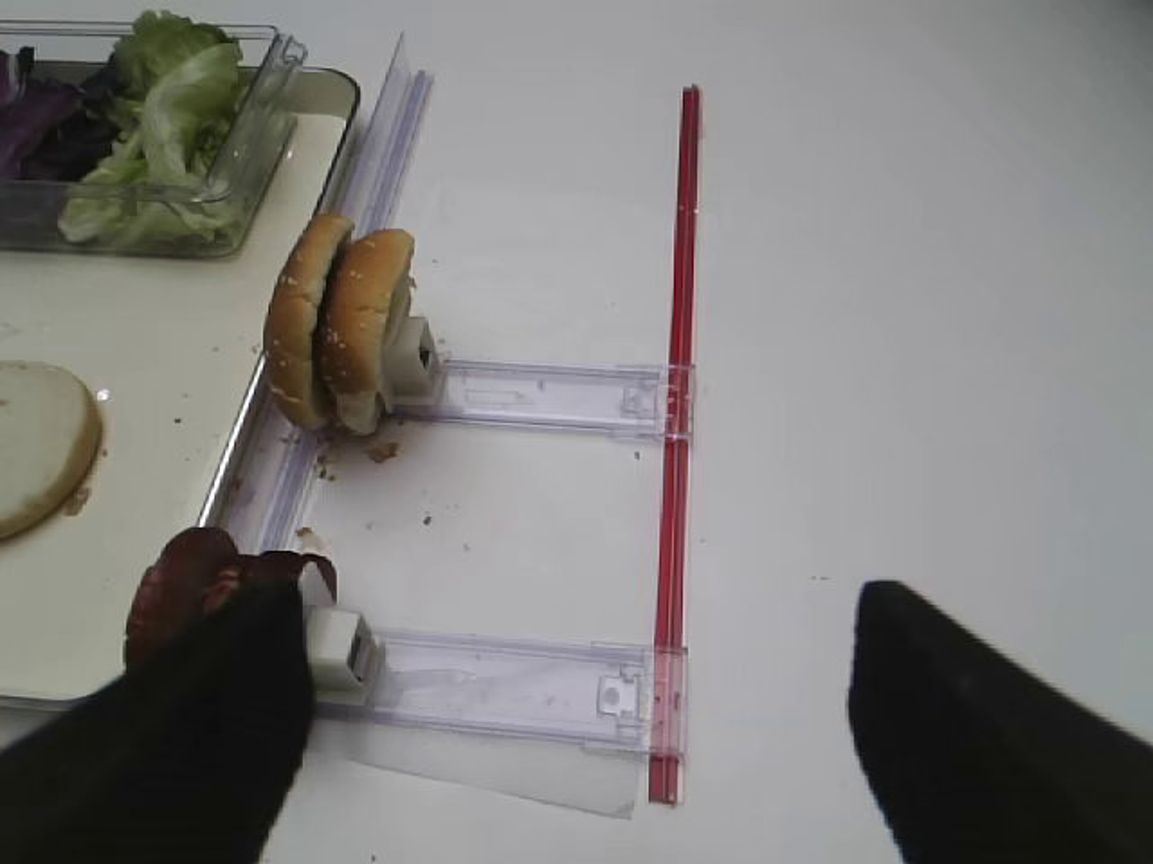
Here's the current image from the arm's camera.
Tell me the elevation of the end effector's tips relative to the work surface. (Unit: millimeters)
214
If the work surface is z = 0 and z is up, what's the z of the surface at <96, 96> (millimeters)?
35
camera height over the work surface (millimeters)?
331
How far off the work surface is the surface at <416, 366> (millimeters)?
33
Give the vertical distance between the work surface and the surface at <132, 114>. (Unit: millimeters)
34
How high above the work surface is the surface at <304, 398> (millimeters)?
58
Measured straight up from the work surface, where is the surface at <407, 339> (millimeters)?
45
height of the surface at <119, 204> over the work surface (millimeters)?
32
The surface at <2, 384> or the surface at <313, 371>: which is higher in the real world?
surface at <313, 371>
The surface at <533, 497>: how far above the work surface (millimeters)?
0
